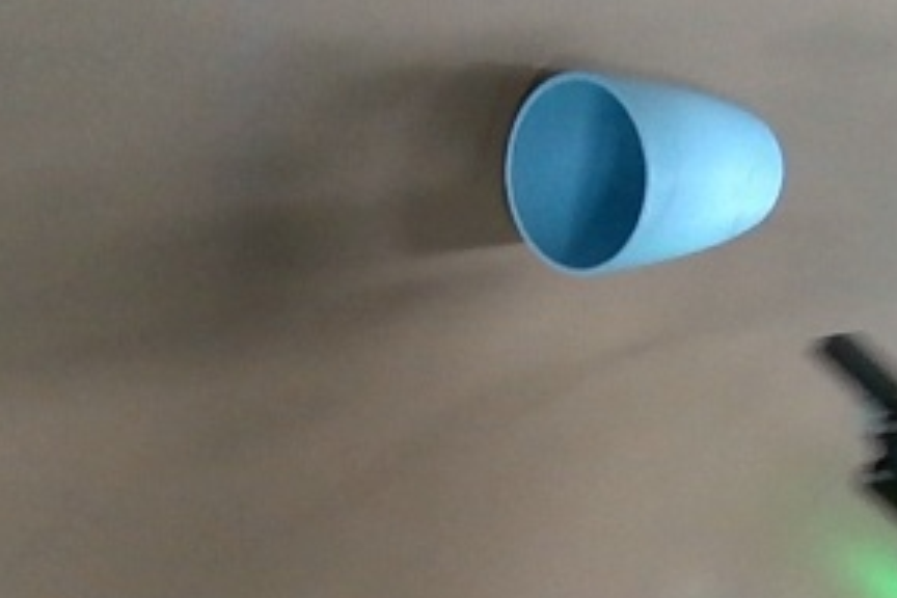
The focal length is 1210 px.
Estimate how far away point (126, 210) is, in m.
0.415
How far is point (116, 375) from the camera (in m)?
0.446
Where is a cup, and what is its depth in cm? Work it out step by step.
Position in the image: (633, 172)
Edge pixels: (643, 79), (643, 263)
Size in the image = 263 - 79 = 184 px
Real size ≈ 7.0 cm
Depth = focal length * real size / size in the image = 1210 * 7.0 / 184 = 46.0 cm
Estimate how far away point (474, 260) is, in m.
0.521
